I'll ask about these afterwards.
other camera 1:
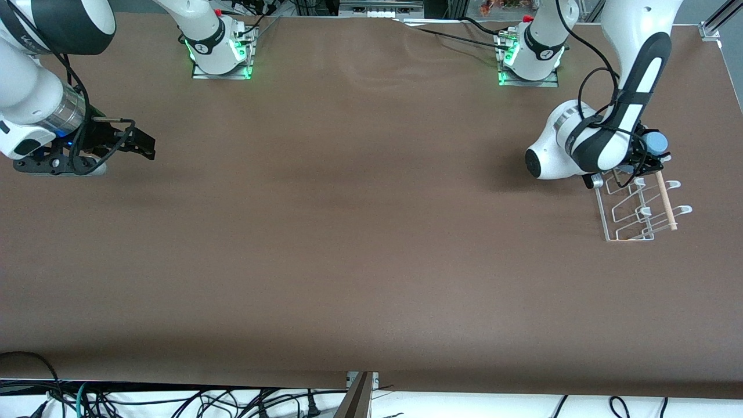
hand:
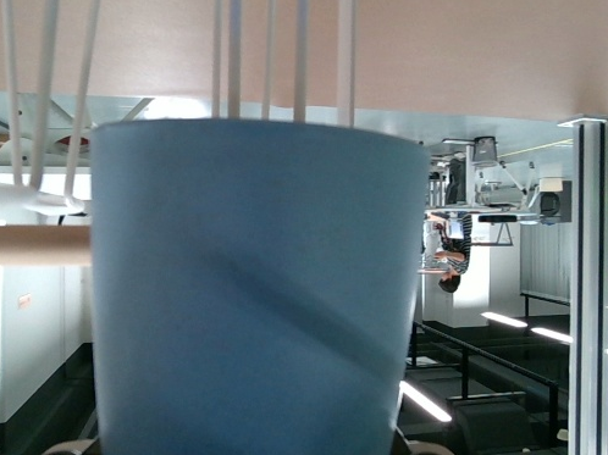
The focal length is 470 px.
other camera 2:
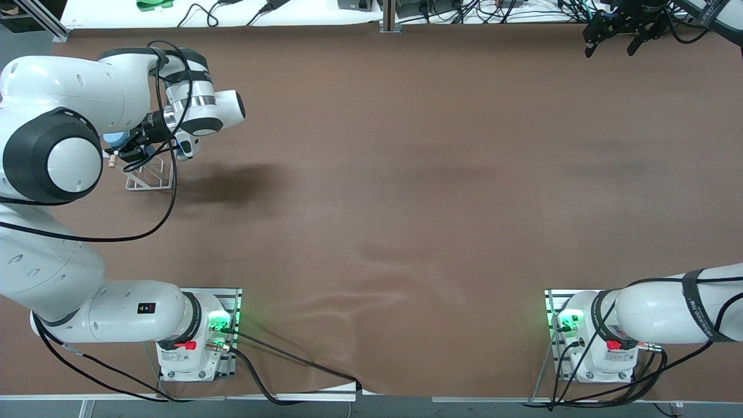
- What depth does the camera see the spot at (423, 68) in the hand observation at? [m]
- 0.486 meters
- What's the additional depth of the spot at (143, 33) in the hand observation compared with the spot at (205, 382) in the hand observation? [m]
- 0.289 meters
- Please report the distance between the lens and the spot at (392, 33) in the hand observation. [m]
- 0.393 meters
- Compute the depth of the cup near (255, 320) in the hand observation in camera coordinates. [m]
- 0.090 meters
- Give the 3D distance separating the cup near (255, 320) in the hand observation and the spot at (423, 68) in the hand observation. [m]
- 0.454 meters
